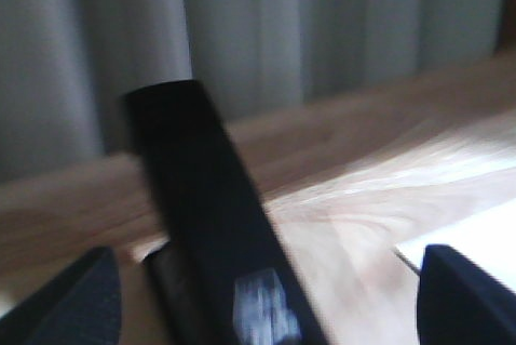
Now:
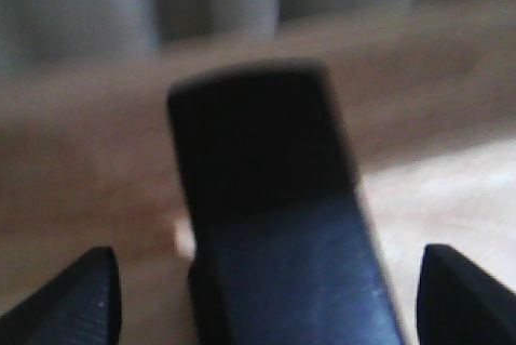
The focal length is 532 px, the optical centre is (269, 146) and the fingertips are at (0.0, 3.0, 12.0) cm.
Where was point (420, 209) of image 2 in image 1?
[301, 215]
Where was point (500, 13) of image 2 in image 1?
[348, 104]
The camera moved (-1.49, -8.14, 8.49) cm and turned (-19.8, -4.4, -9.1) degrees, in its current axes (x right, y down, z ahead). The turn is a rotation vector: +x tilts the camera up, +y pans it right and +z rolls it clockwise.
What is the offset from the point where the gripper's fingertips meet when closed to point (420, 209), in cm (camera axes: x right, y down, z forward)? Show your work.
Same point in image 1: (301, 215)
Lens distortion: small
Without the rotation = (301, 215) rotated by (19.8, 4.4, 9.1) degrees = (347, 37)
Shift in y = 37 − 209 = -172 px
Pixels from centre = 37 − 146 = -109 px
Depth = (focal length × move down − pixels from centre × move ahead) / shift = (532 × (-8.14) − (-109) × 8.49) / (-172) = (-4330.48 − (-925.41)) / (-172) = -3405.07 / (-172) = 19.8 cm
Right of the camera = (x − centre x) × depth / focal length = (420 − 269) × 19.8 / 532 = 5.6 cm
Down from the camera = (y − centre y) × depth / focal length = (209 − 146) × 19.8 / 532 = 2.3 cm
Offset = (right, down, depth) − fingertips = (5.6, 2.3, 19.8) − (0.0, 3.0, 12.0) = (5.6, -0.7, 7.8) cm
Is that point where the fingertips would close? no
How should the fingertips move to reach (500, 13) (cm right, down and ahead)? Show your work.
Same point in image 1: (348, 104)
Lens distortion: small
Without the rotation = (348, 104) rotated by (19.8, 4.4, 9.1) degrees = (422, -77)
Shift in y = -77 − 13 = -90 px
Pixels from centre = -77 − 146 = -223 px
Depth = (focal length × move down − pixels from centre × move ahead) / shift = (532 × (-8.14) − (-223) × 8.49) / (-90) = (-4330.48 − (-1893.27)) / (-90) = -2437.21 / (-90) = 27.1 cm
Right of the camera ≈ 11.6 cm
Down from the camera ≈ -6.7 cm
Offset = (right, down, depth) − fingertips = (11.6, -6.7, 27.1) − (0.0, 3.0, 12.0) = (11.6, -9.7, 15.1) cm
Is that point where the fingertips would close? no
